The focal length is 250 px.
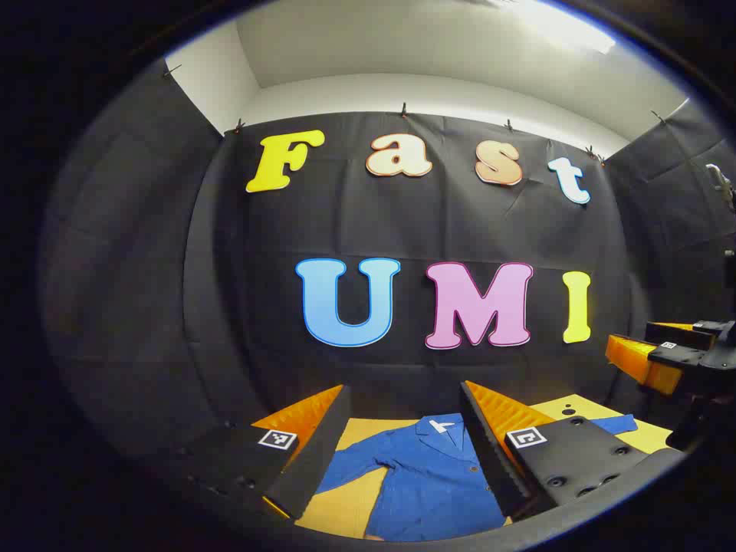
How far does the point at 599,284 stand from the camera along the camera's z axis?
0.667 metres

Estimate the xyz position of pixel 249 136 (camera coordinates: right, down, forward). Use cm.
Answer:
(-57.8, -72.6, 86.6)

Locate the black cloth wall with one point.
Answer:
(448,230)

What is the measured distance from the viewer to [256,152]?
0.851 meters

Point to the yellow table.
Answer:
(353, 502)

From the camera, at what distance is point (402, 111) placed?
0.809 m

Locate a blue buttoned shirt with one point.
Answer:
[425, 479]

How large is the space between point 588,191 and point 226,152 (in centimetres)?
162.7

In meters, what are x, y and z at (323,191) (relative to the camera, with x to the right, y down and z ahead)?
(-0.162, -0.335, 0.806)

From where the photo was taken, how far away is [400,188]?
0.780m

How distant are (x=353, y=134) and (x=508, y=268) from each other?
811 mm

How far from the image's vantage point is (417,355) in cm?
73.5

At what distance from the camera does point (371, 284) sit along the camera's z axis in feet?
2.497

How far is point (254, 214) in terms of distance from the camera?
2.712 ft

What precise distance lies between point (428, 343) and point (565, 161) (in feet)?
3.555

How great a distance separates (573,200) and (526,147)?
12.90 inches

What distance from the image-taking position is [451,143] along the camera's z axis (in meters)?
0.776
